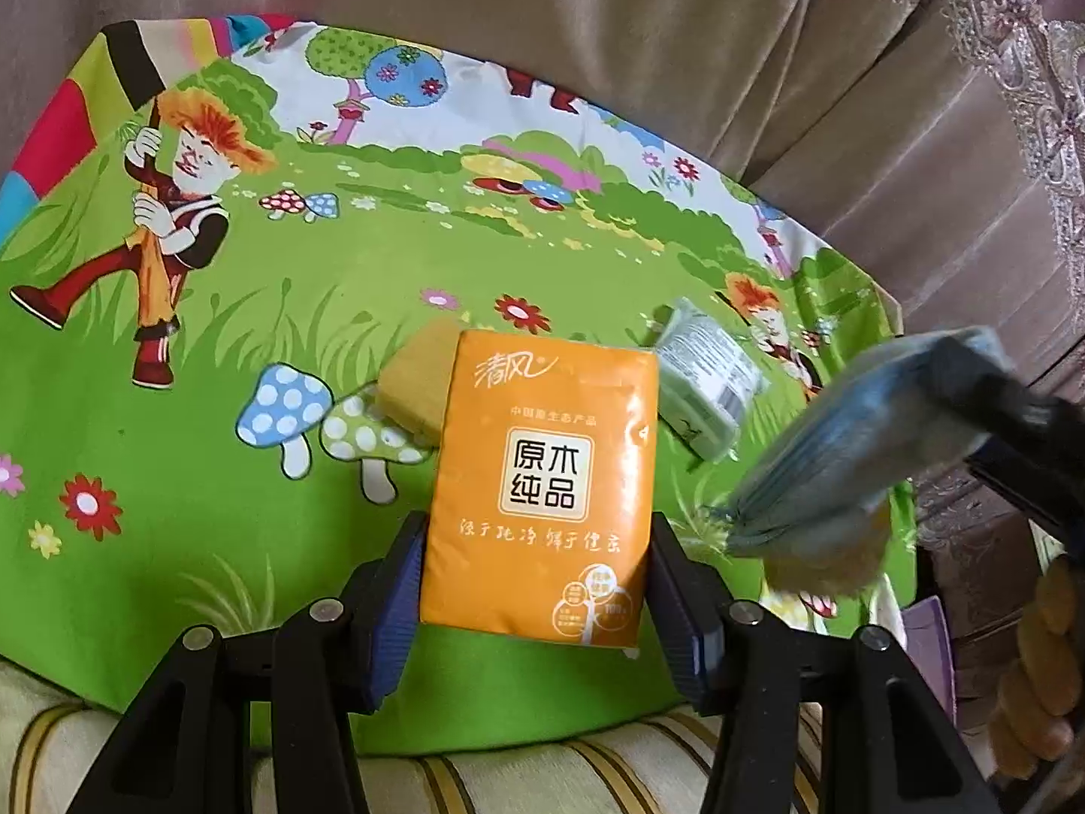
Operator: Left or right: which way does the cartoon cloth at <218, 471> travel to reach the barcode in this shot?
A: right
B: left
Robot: A
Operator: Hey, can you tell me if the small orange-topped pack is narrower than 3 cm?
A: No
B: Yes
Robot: A
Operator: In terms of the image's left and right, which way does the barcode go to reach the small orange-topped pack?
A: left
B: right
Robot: A
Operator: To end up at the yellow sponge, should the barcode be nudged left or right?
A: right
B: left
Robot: B
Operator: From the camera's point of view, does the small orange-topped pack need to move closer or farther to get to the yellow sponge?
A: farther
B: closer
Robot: A
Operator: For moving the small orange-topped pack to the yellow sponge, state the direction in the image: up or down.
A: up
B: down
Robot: A
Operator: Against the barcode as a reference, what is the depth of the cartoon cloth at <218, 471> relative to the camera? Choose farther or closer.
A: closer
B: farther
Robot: A
